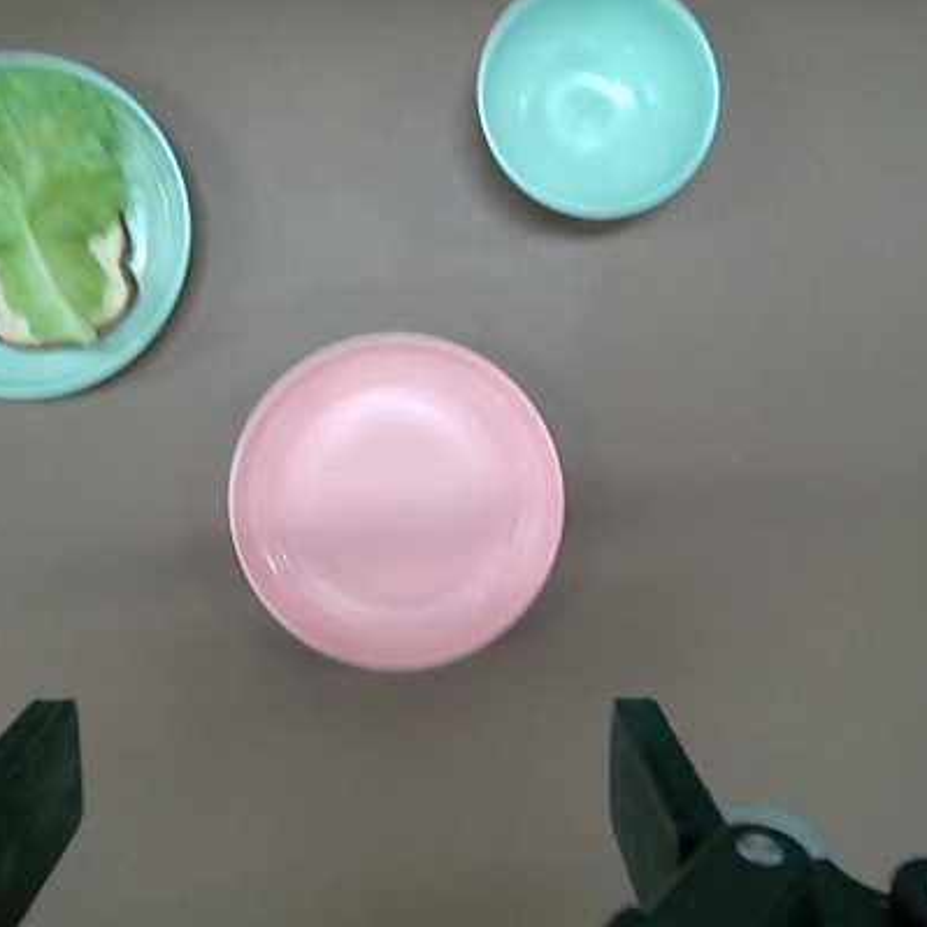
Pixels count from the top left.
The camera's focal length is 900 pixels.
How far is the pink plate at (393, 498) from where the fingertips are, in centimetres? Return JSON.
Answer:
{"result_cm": 39.3}
